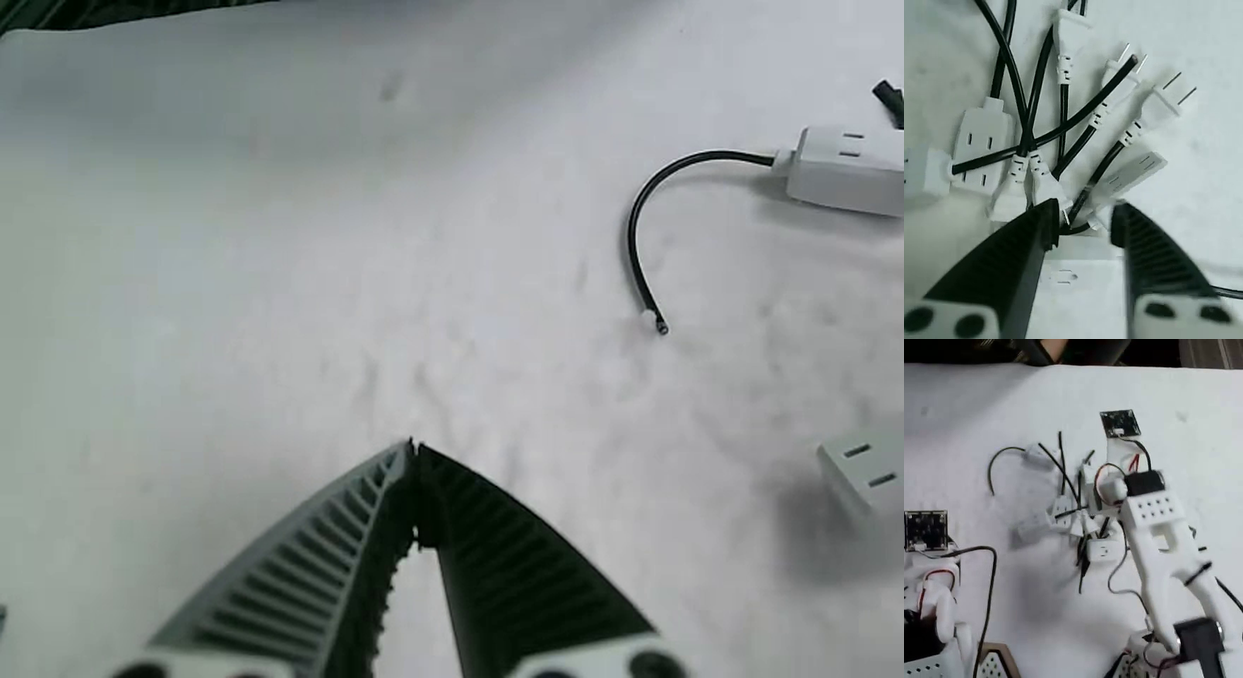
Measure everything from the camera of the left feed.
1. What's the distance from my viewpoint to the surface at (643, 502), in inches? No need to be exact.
7 in
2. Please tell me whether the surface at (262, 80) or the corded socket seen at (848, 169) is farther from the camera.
The surface at (262, 80)
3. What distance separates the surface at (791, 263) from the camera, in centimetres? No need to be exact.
21 cm
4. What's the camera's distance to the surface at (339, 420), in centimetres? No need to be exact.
22 cm
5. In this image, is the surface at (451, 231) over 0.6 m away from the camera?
No
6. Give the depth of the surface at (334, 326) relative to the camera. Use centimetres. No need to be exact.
24 cm
